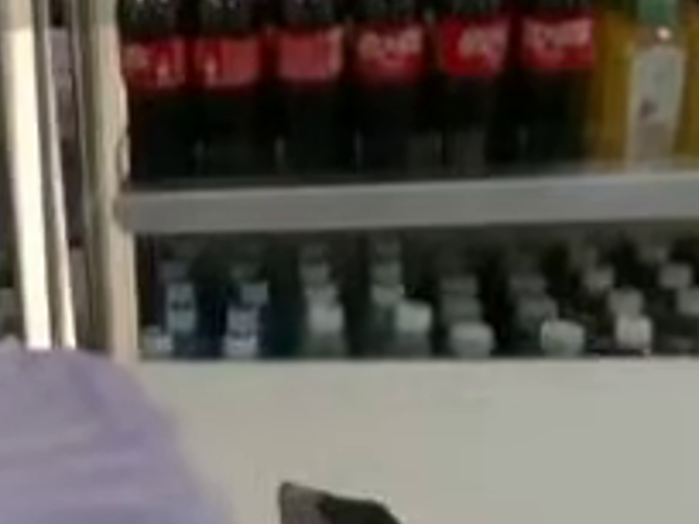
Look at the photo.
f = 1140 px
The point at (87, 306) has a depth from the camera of 106.0 cm.
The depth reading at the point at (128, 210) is 105.3 cm.
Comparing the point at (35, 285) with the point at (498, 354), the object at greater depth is the point at (498, 354).
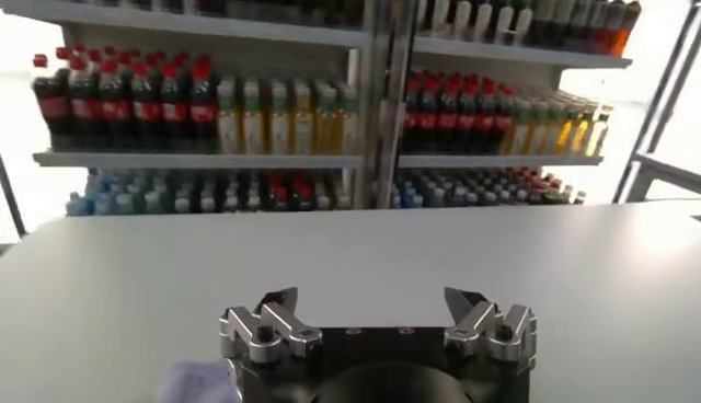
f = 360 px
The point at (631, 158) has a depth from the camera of 129.0 cm.
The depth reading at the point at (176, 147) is 102.0 cm.
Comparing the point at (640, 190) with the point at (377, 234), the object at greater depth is the point at (640, 190).
